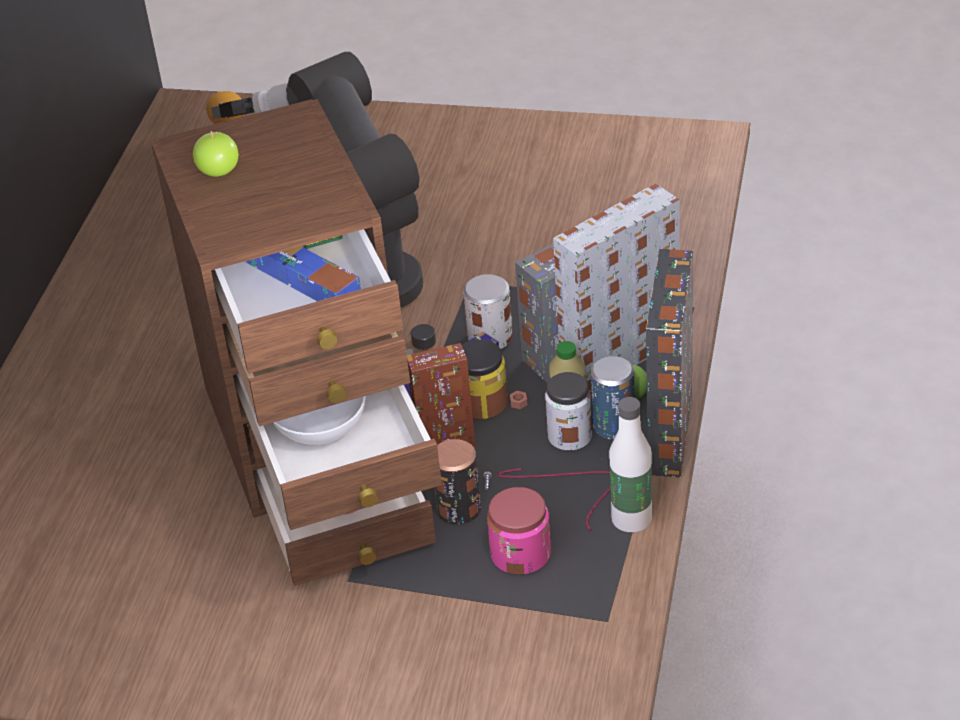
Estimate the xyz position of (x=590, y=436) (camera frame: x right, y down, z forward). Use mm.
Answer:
(171, 119, 2978)

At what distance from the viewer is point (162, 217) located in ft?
11.483

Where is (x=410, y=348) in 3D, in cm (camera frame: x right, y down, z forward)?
(-11.5, -1.9, 318.2)

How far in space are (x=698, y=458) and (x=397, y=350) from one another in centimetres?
156.6

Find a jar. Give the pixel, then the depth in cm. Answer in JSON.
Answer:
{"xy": [519, 530], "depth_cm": 272.8}

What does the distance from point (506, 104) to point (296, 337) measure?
2.646 metres

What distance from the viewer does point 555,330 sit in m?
3.036

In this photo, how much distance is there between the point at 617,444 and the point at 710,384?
1.517 meters

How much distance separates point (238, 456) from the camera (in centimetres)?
287.0

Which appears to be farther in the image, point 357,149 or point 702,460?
point 702,460

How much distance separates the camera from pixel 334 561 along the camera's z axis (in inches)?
109.54

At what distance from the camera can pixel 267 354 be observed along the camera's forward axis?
255.0cm

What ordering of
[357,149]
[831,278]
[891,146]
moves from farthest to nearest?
[891,146] → [831,278] → [357,149]

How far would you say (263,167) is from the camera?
2.747 m

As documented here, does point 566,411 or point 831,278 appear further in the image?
point 831,278

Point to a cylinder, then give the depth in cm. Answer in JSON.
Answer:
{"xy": [423, 336], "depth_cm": 316.7}

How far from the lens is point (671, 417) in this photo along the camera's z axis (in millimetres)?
2834

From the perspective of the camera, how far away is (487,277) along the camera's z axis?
3.131 m

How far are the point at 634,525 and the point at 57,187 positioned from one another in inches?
48.90
